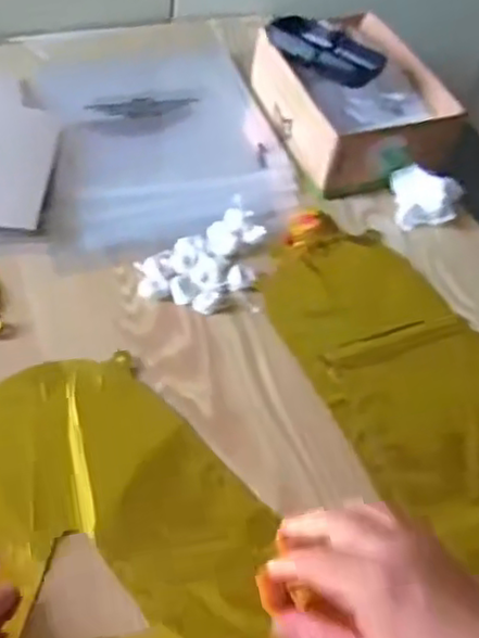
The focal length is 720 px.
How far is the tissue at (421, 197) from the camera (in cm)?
63.3
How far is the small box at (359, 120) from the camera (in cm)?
67.3
